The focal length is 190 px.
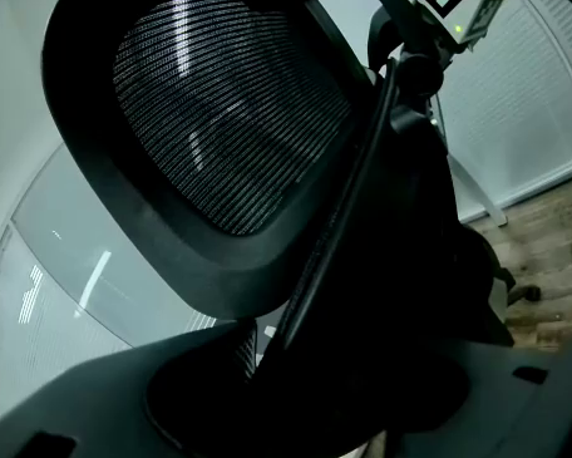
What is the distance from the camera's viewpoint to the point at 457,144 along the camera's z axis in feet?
1.83

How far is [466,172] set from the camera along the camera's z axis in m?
0.60

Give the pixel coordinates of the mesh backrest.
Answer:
(220, 122)

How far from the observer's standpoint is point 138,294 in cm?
68.0

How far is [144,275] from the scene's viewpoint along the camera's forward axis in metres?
0.71
